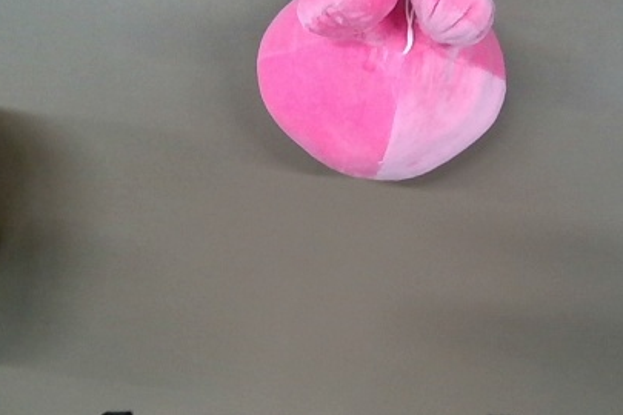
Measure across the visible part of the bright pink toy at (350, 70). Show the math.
Actual size ≈ 18.0 cm
Edges: (257, 72), (503, 68)
Size in the image = sqrt((503 - 257)^2 + (72 - 68)^2) = 246 px
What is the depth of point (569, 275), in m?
0.551
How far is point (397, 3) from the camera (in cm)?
36.0
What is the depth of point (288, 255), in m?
0.557
